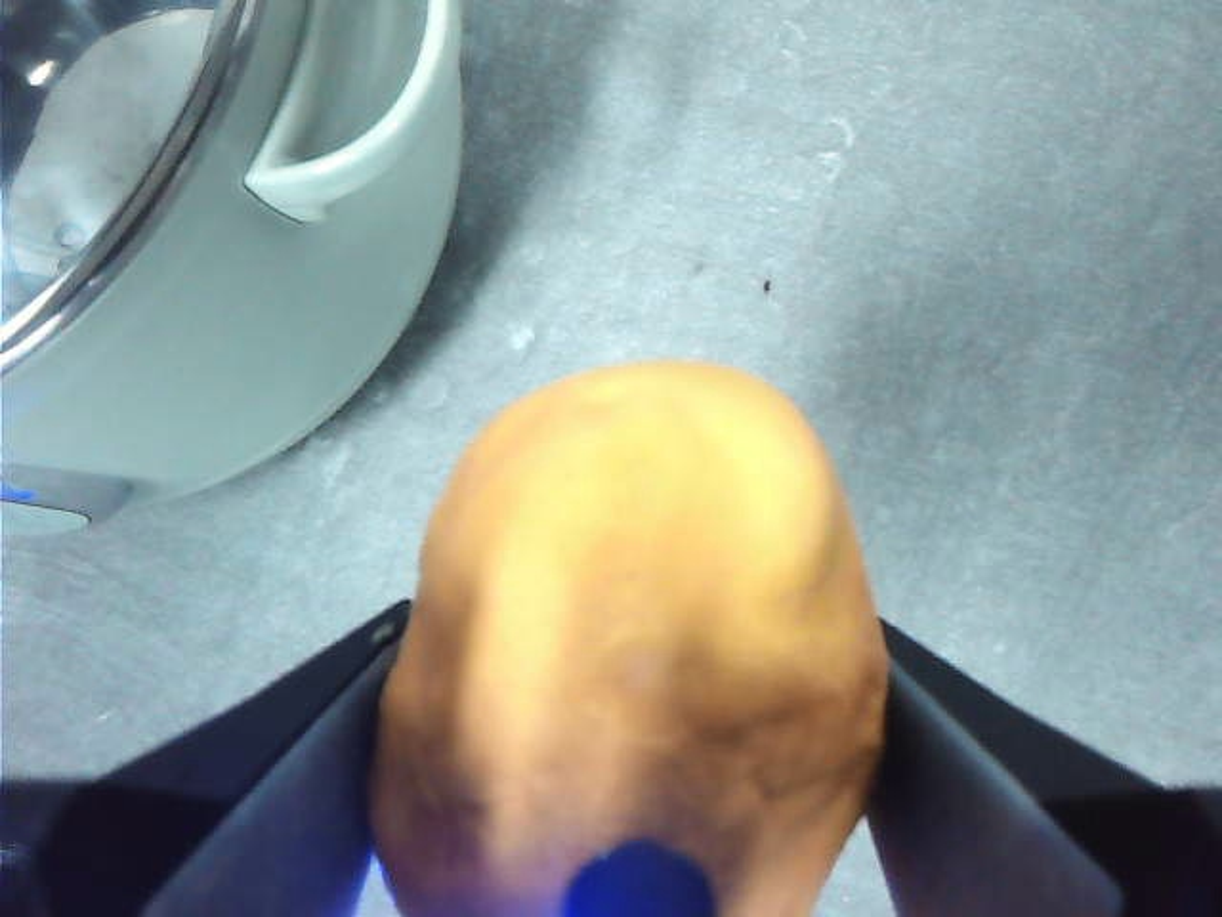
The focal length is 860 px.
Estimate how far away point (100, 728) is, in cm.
31.4
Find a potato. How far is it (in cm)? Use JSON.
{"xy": [640, 633], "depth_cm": 8.1}
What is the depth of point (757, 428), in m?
0.095
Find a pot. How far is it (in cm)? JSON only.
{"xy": [212, 251], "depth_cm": 19.5}
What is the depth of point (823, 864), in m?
0.091
